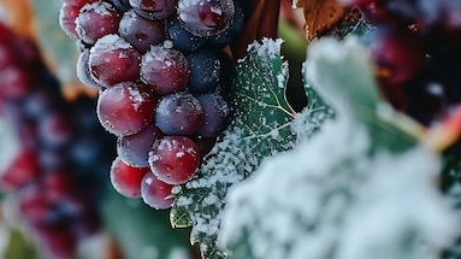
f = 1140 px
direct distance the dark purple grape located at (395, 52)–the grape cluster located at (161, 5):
8 centimetres.
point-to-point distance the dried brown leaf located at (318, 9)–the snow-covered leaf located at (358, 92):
9 centimetres.
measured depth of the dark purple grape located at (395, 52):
32 centimetres.
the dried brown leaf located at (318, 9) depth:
38 centimetres.
